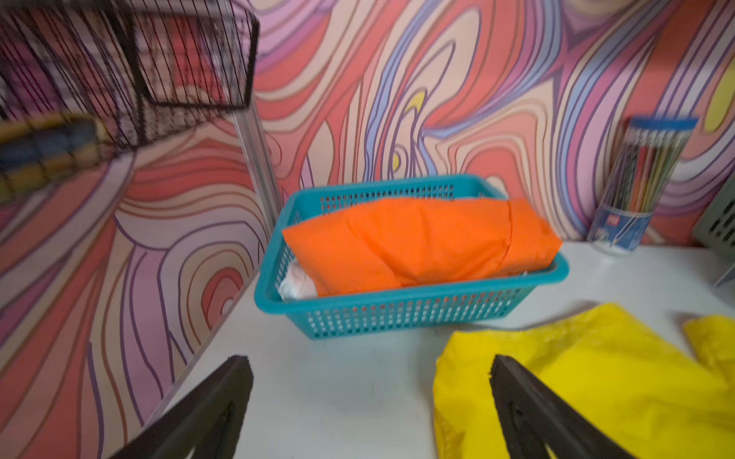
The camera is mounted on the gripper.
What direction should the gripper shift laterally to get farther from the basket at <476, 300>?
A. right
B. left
B
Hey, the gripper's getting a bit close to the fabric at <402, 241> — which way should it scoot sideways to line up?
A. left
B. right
B
